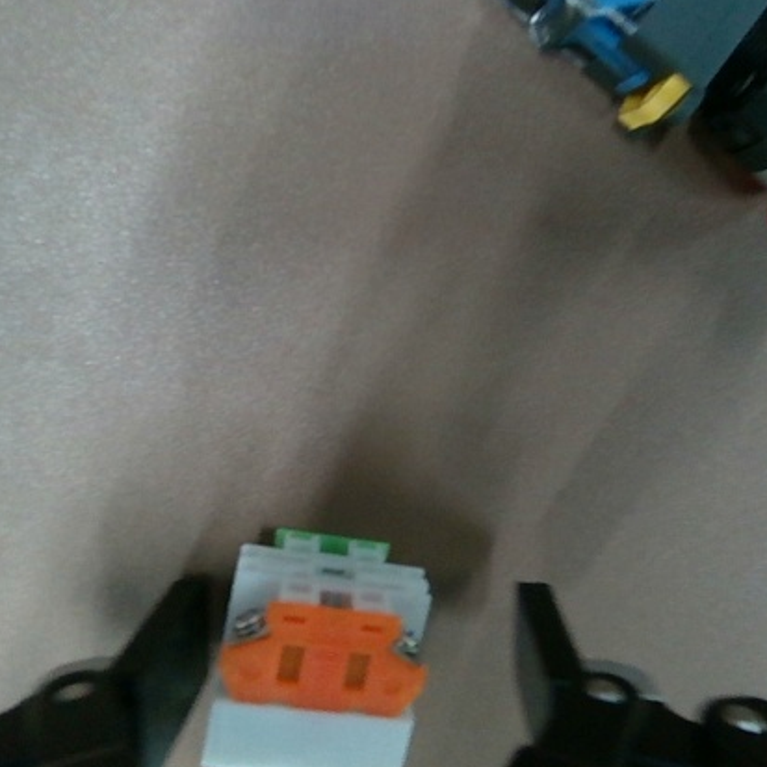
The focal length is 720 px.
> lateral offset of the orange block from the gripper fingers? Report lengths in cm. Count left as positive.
0.5
